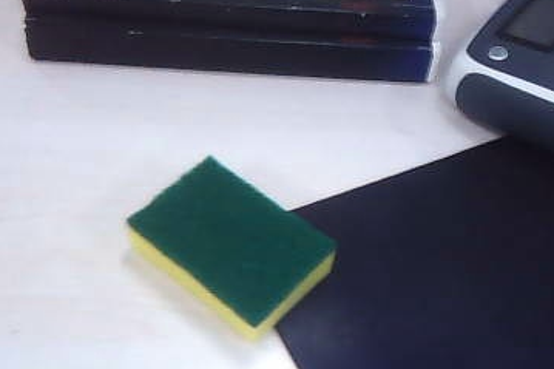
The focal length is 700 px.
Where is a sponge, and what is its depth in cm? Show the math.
Position in the image: (247, 255)
Edge pixels: (165, 190), (300, 297)
Apparent size = sqrt((300 - 165)^2 + (297 - 190)^2) = 172 px
Real size: about 10.3 cm
Depth = focal length * real size / apparent size = 700 * 10.3 / 172 = 41.9 cm
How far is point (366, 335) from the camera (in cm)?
40.4
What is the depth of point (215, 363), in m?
0.388
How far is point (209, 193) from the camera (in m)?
0.414
